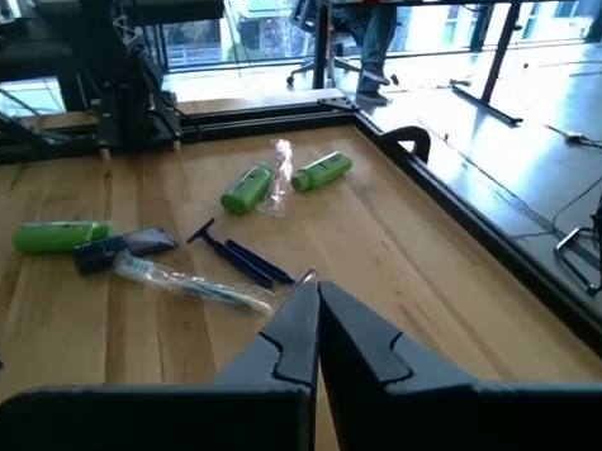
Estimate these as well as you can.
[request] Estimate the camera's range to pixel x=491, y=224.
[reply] about 48.1 cm
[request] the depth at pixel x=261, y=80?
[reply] about 348.0 cm
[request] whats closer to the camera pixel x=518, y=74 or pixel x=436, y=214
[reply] pixel x=436, y=214
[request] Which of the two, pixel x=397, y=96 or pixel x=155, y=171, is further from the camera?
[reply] pixel x=397, y=96
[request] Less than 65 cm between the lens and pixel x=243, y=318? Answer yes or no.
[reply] yes
